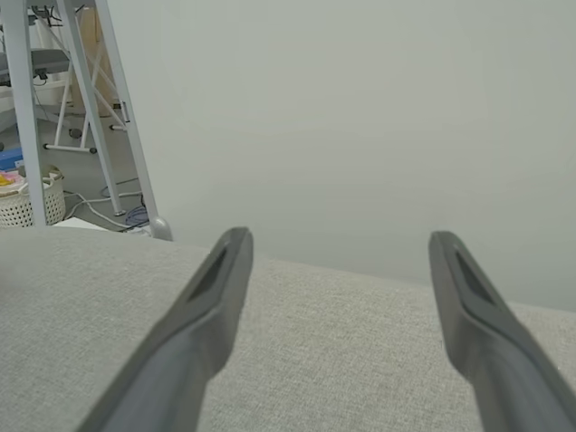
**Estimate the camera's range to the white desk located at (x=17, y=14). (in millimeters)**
I'd say 1045 millimeters.

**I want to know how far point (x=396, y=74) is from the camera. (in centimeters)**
Looks like 50.6 centimeters.

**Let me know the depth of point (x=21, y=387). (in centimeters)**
28.9 centimeters or so.

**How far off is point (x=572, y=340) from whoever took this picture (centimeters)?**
I'd say 28.2 centimeters.

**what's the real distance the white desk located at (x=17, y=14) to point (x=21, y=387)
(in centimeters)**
That's roughly 105.3 centimeters.

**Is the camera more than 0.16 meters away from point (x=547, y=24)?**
yep

